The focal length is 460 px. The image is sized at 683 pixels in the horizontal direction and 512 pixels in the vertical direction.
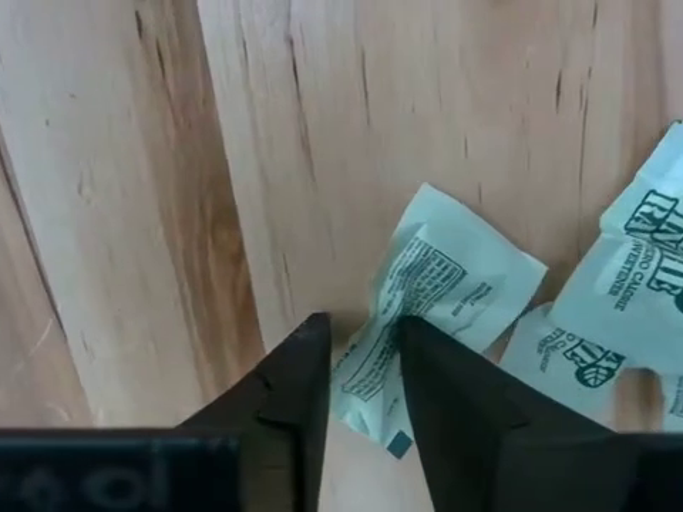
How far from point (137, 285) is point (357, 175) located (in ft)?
0.184

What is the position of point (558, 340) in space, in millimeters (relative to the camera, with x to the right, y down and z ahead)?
(52, 20, 111)

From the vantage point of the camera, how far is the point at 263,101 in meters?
0.096

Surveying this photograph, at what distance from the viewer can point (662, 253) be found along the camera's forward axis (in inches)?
4.05

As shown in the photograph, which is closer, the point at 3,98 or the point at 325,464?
the point at 3,98

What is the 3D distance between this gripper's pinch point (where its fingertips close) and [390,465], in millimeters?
38

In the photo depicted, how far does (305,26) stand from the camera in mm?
93

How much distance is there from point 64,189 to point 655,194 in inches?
5.13

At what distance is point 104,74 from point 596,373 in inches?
5.20

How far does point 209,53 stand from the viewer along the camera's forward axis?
0.092m

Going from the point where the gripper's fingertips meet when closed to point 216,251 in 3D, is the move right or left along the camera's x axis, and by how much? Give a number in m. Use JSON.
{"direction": "left", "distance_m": 0.036}

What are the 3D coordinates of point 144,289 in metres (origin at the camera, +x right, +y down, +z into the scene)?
(-0.045, 0.008, 0.105)

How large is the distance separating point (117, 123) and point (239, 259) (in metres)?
0.038

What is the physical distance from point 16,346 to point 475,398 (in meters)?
0.103

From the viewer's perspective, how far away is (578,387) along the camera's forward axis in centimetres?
11.8

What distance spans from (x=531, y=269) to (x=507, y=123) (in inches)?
1.30

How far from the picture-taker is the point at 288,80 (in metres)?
0.095

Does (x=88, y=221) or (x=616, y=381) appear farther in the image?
(x=616, y=381)

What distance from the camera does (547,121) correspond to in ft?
0.343

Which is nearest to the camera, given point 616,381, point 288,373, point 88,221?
point 288,373

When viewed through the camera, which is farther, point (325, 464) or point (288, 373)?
point (325, 464)

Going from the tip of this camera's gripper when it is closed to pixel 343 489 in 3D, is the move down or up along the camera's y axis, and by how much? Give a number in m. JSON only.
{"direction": "down", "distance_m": 0.043}

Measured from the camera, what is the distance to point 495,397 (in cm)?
6.9

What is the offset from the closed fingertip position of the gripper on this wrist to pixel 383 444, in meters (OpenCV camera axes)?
(0.003, 0.027, 0.004)

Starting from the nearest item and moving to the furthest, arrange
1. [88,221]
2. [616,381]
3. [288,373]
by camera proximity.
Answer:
[288,373]
[88,221]
[616,381]

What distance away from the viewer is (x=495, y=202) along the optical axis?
10.6cm

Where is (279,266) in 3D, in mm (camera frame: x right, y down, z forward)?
(-14, 2, 107)
